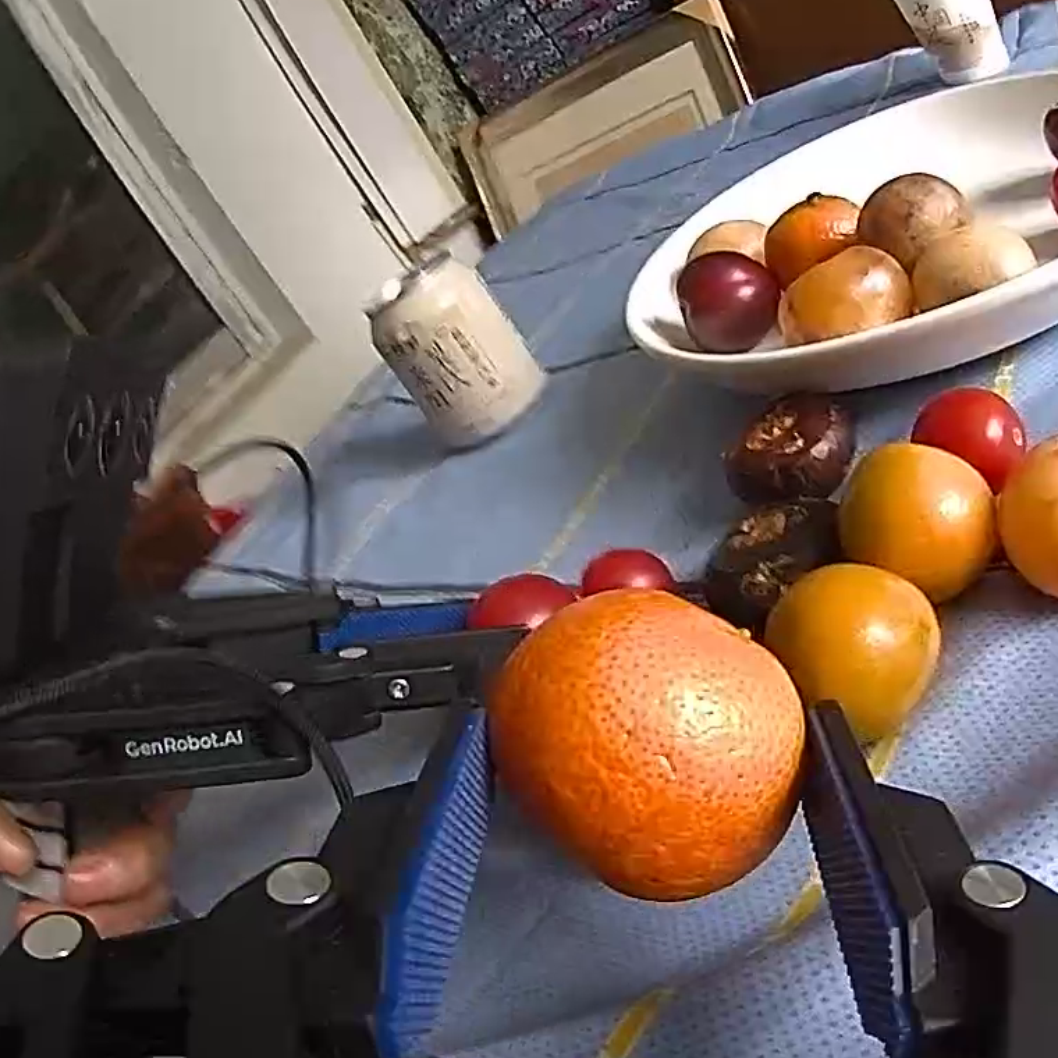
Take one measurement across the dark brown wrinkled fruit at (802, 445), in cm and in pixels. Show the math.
Real size ≈ 4.0 cm
Edge pixels: (724, 454), (856, 440)
Size in pixels = √((856 − 724)² + (454 − 440)²) = 133 px
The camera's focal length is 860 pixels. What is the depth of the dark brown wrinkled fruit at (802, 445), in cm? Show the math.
Depth = focal length × real size ÷ size in pixels = 860 × 4.0 ÷ 133 = 25.9 cm
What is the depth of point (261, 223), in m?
1.43
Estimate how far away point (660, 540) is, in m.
0.28
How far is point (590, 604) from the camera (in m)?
0.12
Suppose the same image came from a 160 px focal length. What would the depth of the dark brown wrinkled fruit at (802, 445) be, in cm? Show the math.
Depth = focal length × real size ÷ size in pixels = 160 × 4.0 ÷ 133 = 4.8 cm
